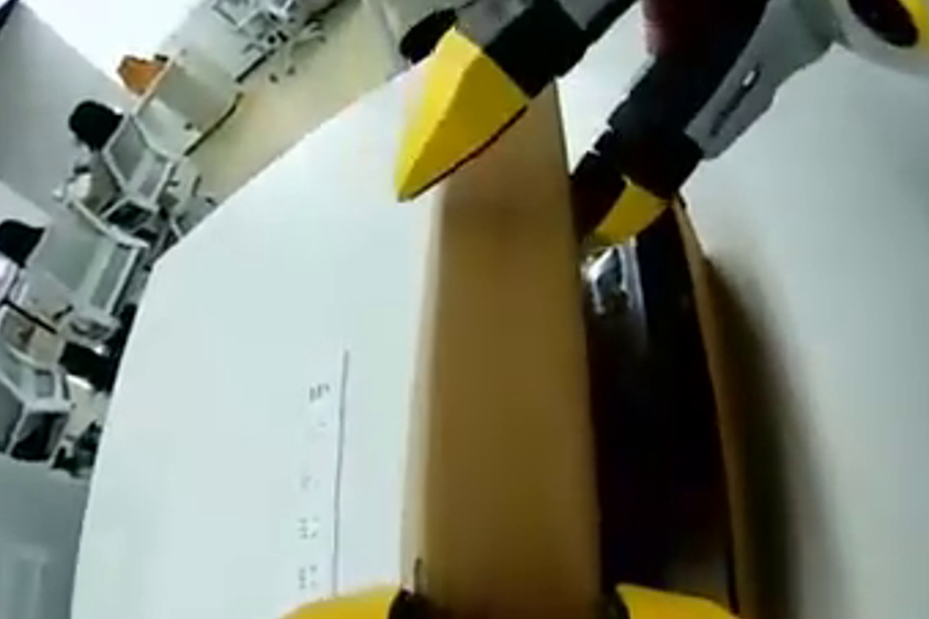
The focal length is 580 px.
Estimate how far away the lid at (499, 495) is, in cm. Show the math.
True size ≈ 4.1 cm
Endpoints: (409, 495), (596, 495)
Size in the image = 596 − 409 = 187 px
Distance from the camera = focal length × true size / size in the image = 580 × 4.1 / 187 = 12.7 cm
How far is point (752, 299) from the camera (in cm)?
32.5
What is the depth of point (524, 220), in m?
0.160
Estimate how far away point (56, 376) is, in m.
2.069
